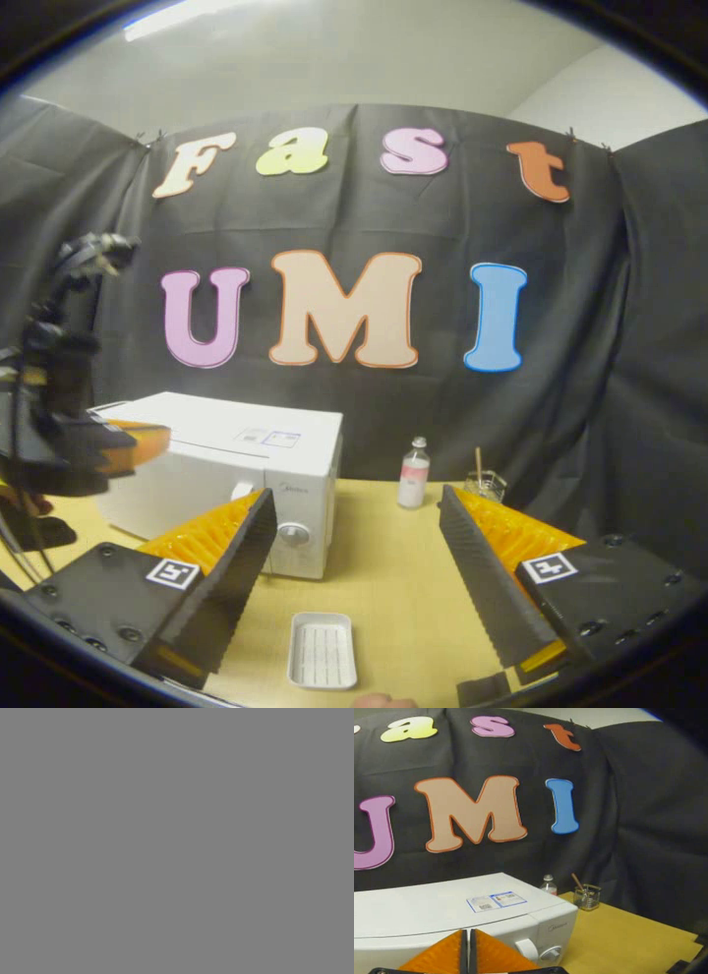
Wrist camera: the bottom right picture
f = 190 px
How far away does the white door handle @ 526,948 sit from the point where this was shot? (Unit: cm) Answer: 18.2 centimetres
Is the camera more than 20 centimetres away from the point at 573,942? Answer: yes
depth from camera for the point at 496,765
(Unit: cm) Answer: 62.4 centimetres
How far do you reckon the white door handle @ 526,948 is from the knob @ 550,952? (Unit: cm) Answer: 6.7 centimetres
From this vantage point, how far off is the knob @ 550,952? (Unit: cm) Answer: 22.4 centimetres
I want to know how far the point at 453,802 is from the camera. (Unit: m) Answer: 0.541 metres
